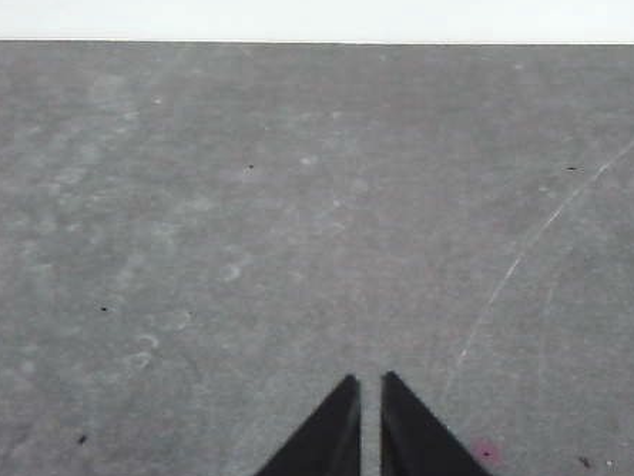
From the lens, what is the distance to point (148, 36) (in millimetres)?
709

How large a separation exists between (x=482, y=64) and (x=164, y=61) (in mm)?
314

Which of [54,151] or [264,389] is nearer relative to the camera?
[264,389]

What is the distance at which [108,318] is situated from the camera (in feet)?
1.07

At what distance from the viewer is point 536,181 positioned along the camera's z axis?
429 millimetres

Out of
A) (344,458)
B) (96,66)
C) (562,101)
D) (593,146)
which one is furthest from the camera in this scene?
(96,66)

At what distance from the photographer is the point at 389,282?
34.2cm

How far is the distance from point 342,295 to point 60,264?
0.16m

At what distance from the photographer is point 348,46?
2.248 feet

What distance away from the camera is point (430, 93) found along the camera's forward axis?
569 millimetres

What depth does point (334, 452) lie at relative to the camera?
0.09 metres

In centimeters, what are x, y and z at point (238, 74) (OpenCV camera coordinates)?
(-7.4, -15.5, 61.9)

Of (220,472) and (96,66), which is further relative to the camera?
(96,66)

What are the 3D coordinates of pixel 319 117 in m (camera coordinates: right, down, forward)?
(0.003, -0.099, 0.529)

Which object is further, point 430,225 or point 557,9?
point 557,9

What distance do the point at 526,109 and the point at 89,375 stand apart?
0.40 m

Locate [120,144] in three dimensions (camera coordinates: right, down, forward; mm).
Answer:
(-146, -70, 495)

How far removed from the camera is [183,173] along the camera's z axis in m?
0.46

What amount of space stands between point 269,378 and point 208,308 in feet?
0.20

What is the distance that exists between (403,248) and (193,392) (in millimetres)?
147

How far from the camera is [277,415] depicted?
26.9 centimetres

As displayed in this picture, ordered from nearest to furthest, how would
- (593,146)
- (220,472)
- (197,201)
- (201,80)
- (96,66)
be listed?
(220,472)
(197,201)
(593,146)
(201,80)
(96,66)

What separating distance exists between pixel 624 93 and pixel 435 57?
0.19m
